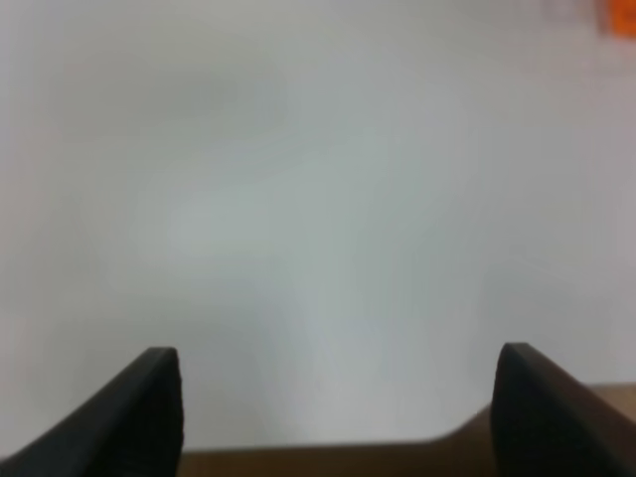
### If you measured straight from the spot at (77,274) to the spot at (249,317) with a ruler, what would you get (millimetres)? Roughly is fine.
Roughly 74 mm.

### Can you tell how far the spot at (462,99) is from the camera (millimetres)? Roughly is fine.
The depth is 274 mm.

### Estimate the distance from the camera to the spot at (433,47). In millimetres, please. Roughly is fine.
The depth is 278 mm.

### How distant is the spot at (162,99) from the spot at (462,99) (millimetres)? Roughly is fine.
About 134 mm, straight-line.

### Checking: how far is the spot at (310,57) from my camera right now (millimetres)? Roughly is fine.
Estimated at 274 mm.

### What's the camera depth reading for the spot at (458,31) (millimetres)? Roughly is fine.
It's about 280 mm away.

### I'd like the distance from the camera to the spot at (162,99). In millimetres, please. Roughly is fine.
268 mm.

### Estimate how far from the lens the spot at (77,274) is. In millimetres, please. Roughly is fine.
252 mm.

